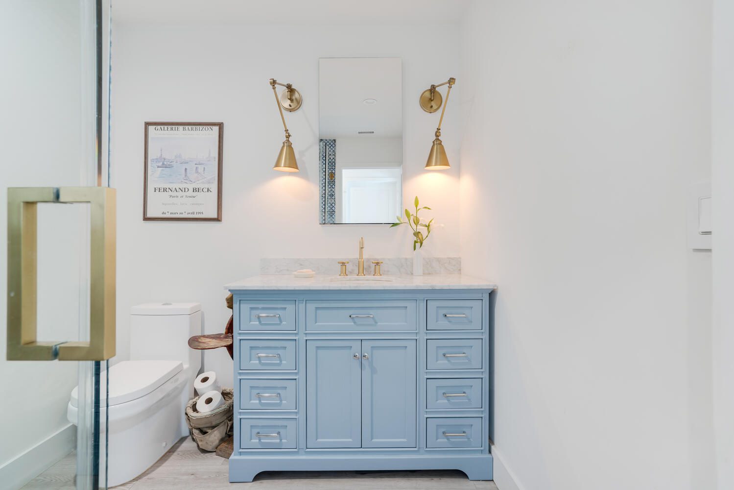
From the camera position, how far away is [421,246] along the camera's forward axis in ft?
7.71

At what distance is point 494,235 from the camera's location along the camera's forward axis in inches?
70.6

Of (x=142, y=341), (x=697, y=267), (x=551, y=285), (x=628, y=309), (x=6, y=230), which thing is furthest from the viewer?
(x=142, y=341)

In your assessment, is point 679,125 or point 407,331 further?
point 407,331

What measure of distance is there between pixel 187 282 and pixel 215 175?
73 cm

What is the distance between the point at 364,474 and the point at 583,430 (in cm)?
116

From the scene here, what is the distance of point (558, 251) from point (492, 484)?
49.4 inches

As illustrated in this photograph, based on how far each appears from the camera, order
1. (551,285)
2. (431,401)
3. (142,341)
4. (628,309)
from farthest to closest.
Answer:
(142,341) → (431,401) → (551,285) → (628,309)

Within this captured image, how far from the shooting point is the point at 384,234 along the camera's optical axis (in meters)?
2.42

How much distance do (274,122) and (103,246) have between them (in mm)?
2049

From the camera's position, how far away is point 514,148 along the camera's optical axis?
61.4 inches

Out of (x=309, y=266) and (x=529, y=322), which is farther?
(x=309, y=266)

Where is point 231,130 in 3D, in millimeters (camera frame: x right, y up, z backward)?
(-898, 761, -2393)

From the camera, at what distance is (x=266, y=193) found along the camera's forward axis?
7.87 feet

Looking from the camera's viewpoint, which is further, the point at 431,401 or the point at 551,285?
the point at 431,401

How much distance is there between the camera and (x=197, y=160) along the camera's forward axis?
2.37 m

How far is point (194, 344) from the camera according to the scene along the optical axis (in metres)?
1.95

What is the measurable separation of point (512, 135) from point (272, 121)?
5.08 feet

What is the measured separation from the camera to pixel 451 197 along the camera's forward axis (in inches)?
94.9

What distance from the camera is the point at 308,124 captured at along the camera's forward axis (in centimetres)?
240

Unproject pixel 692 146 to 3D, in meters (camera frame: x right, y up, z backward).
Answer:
(0.66, 0.20, -0.74)

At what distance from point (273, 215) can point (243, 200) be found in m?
0.22

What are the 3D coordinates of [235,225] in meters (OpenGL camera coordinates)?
(-0.87, 0.13, -2.39)
